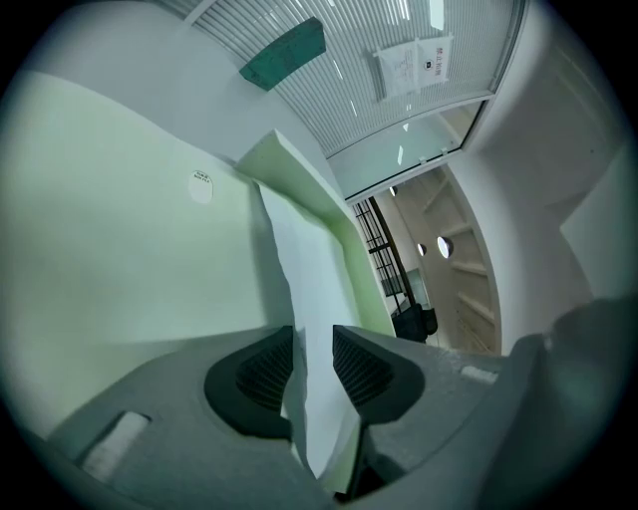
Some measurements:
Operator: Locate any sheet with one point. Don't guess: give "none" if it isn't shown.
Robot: x=299, y=269
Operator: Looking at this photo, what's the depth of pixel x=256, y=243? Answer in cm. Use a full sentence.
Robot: The image puts pixel x=256, y=243 at a depth of 12 cm.
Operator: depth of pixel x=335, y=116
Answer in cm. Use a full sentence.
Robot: The camera's distance to pixel x=335, y=116 comes out to 71 cm.
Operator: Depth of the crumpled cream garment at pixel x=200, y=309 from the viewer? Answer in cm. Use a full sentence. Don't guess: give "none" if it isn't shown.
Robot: none
